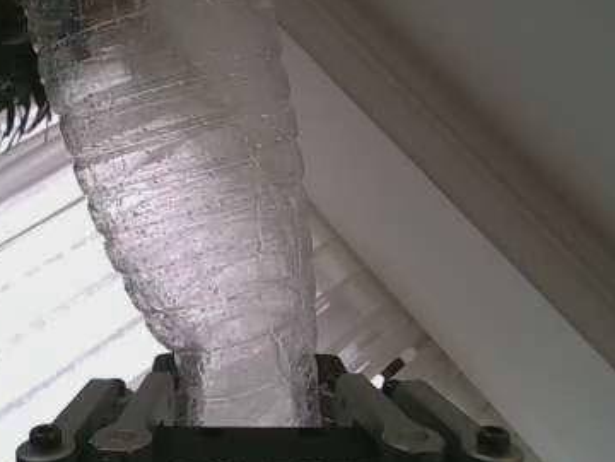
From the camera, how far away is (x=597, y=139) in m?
1.964

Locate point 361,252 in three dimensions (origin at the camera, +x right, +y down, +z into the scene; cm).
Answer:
(21.2, 8.5, 278.9)

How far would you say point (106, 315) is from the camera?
256.5 centimetres

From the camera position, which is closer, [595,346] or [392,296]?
[595,346]

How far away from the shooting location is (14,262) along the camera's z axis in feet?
8.360

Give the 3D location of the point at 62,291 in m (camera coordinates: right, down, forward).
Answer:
(-0.970, 0.241, 2.555)

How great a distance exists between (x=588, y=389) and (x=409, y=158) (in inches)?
34.39

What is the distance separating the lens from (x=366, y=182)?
242.7cm

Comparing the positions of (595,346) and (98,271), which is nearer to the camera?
(595,346)

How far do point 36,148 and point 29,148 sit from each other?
2.9 cm

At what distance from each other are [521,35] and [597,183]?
0.482 metres

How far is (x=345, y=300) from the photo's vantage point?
2.885m

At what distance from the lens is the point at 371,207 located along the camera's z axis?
250.0 centimetres

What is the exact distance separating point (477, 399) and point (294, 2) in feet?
5.657

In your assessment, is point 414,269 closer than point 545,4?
No

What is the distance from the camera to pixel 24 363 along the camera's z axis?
7.878 feet

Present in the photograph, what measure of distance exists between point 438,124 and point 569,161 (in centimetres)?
40.1

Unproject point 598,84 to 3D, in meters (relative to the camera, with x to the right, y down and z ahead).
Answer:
(0.759, -0.387, 1.862)

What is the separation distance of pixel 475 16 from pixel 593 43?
0.357m

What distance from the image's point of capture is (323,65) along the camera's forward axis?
223.4 cm

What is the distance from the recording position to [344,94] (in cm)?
222.0
